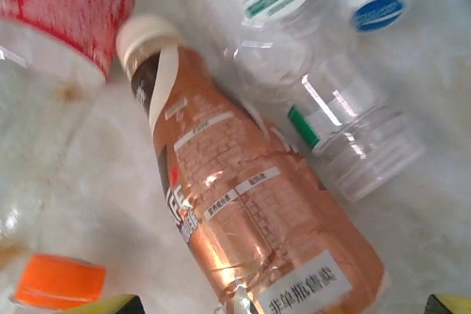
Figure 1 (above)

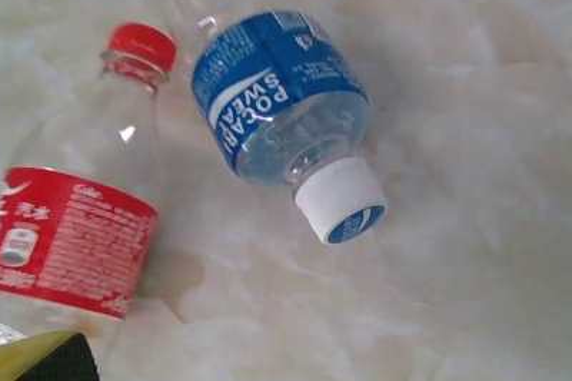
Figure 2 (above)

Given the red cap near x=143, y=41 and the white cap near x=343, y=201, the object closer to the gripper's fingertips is the white cap.
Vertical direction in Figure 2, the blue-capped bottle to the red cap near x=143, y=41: up.
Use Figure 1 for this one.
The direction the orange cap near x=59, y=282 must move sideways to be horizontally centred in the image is right.
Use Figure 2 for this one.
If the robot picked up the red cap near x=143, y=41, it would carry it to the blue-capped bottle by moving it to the right in the frame.
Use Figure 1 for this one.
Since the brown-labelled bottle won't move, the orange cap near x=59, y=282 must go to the right in the image to meet it.
